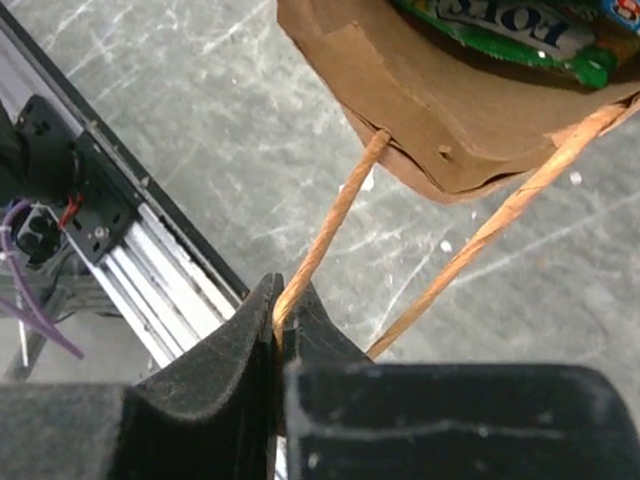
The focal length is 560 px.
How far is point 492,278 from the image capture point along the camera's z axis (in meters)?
0.381

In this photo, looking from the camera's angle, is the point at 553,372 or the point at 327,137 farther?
the point at 327,137

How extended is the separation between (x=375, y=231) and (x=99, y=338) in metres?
1.143

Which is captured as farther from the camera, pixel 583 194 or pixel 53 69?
pixel 53 69

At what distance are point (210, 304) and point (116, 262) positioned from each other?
11.3cm

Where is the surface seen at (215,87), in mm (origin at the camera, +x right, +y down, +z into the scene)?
(-92, -135, 491)

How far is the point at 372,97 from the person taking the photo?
0.530ft

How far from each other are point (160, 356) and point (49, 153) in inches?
8.41

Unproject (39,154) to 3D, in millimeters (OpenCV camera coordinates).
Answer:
(-254, -77, 497)

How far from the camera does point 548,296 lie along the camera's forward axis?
366 mm

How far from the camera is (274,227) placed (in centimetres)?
45.6

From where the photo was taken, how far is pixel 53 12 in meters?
0.592

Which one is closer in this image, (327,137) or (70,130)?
(327,137)

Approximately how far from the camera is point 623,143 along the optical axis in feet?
1.157

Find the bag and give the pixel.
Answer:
(328, 9)

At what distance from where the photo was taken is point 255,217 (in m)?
0.465

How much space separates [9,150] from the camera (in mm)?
452

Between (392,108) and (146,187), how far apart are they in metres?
0.403
